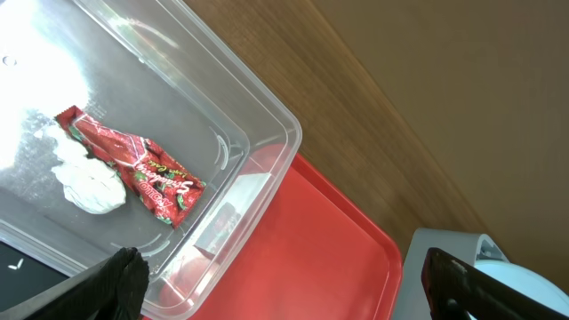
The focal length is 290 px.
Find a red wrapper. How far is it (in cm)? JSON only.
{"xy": [169, 189], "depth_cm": 27.5}
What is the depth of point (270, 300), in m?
0.325
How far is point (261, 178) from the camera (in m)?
0.255
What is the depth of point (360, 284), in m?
0.403
